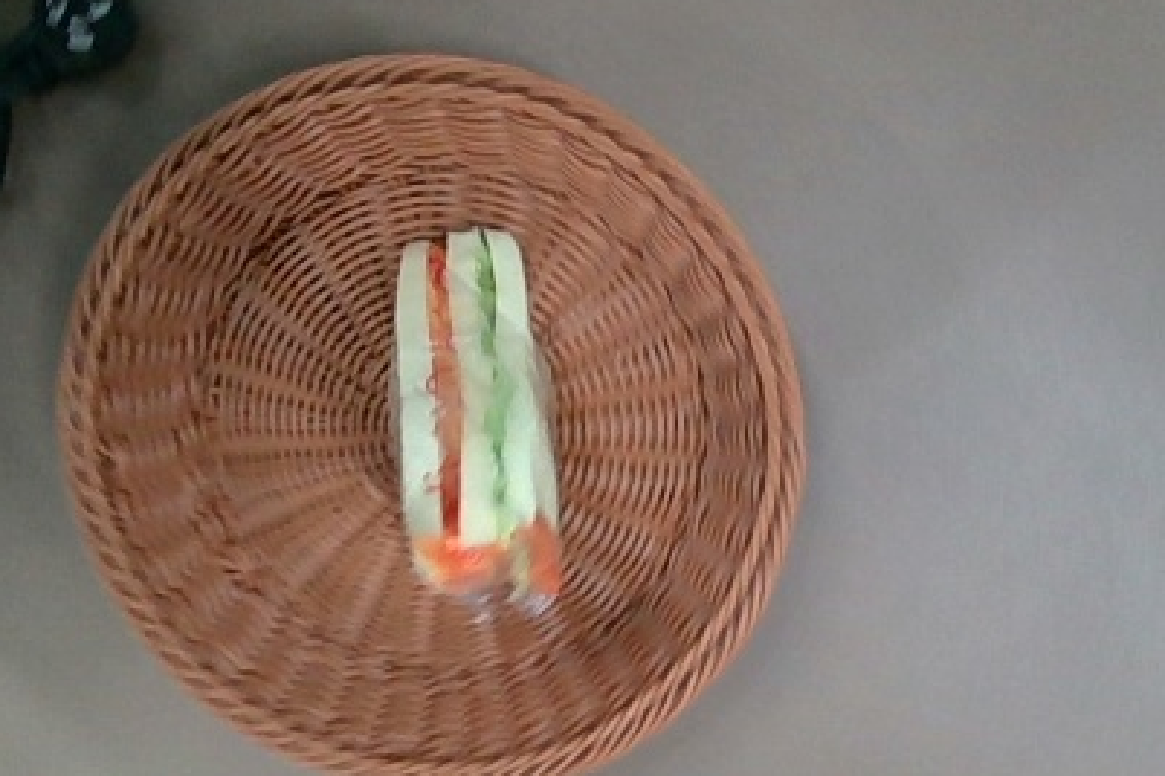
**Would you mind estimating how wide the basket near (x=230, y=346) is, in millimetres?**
293 mm

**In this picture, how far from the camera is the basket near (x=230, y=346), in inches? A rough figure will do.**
19 in

